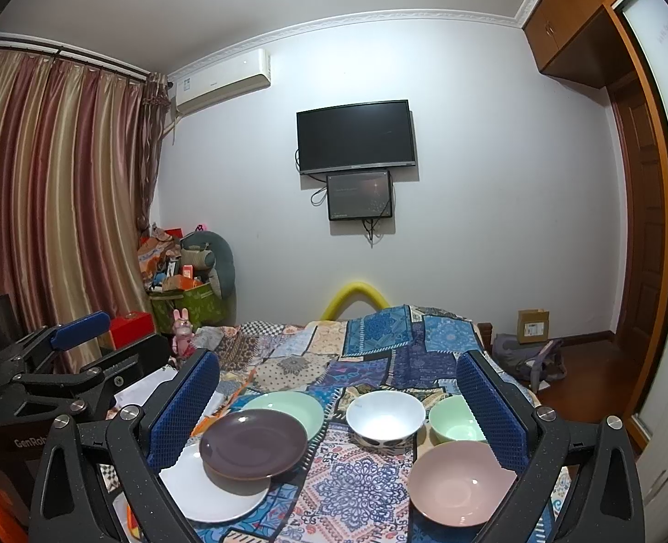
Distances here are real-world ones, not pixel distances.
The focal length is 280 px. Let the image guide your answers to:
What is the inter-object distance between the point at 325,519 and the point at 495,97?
2.198 m

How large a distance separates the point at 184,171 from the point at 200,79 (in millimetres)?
793

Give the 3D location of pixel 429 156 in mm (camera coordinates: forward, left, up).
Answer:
(1613, -600, 725)

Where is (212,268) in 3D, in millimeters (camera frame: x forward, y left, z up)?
(1887, 864, 20)

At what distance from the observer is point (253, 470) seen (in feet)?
1.189

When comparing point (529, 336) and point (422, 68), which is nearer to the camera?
point (529, 336)

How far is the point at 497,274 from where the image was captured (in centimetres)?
163.9

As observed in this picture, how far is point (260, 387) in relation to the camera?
0.820m

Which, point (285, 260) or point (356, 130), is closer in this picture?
point (356, 130)

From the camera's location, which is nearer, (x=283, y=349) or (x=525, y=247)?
(x=283, y=349)

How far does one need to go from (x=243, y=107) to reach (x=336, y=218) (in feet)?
3.814

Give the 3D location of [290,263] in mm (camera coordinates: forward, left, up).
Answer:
(1940, 301, 56)

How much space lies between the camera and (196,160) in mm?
1981

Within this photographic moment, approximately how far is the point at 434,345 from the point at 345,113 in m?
1.482

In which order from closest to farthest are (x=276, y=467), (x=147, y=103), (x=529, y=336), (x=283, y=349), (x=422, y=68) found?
1. (x=276, y=467)
2. (x=283, y=349)
3. (x=529, y=336)
4. (x=422, y=68)
5. (x=147, y=103)

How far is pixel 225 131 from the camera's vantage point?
1885mm

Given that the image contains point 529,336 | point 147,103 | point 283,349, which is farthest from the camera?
point 147,103

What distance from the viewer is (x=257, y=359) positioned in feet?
3.812

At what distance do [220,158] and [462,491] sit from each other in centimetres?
228.4

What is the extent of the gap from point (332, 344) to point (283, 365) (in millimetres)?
235

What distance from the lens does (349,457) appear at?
0.400 metres

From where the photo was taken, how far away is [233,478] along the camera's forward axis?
0.327m

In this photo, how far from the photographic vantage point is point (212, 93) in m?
1.743
